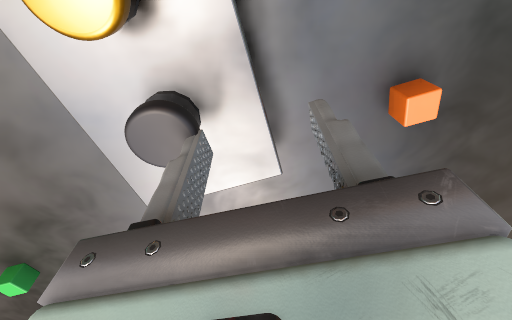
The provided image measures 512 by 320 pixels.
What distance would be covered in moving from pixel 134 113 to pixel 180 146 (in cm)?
3.1

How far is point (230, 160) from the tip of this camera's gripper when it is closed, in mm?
55

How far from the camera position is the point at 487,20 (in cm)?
18.7

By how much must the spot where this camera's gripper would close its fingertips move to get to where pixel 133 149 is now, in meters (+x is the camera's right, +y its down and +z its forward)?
(-0.076, 0.013, -0.005)

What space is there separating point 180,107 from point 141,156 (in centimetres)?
4.0

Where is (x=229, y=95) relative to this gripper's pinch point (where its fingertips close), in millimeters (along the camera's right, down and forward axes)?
(-19, -25, 13)

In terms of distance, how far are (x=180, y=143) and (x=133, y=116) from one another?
29 millimetres

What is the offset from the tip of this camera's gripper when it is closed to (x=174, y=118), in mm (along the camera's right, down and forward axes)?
(-47, -4, -15)

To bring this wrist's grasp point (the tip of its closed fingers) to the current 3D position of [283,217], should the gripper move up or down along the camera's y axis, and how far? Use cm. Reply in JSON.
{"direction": "down", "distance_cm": 3.4}

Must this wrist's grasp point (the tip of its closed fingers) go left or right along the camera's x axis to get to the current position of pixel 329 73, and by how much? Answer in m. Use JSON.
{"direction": "right", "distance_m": 0.061}

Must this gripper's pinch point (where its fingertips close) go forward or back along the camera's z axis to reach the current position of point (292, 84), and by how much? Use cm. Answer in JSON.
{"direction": "forward", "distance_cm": 5.3}

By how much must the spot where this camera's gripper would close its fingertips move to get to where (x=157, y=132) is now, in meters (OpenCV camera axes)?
(-0.059, 0.003, -0.011)

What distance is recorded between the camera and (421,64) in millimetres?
204

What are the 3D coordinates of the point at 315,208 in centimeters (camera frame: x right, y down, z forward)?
(1.5, 1.3, 6.2)

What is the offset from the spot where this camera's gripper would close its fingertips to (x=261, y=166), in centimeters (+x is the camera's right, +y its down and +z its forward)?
(0.4, 2.5, 5.2)

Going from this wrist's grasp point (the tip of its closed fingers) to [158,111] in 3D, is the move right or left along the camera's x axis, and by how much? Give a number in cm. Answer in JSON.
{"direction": "left", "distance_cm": 5.5}

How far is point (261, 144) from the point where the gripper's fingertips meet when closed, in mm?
40

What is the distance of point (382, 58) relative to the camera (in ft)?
0.649

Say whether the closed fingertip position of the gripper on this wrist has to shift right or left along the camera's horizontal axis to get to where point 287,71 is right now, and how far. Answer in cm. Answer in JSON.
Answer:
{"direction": "right", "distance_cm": 2.5}

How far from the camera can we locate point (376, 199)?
59mm
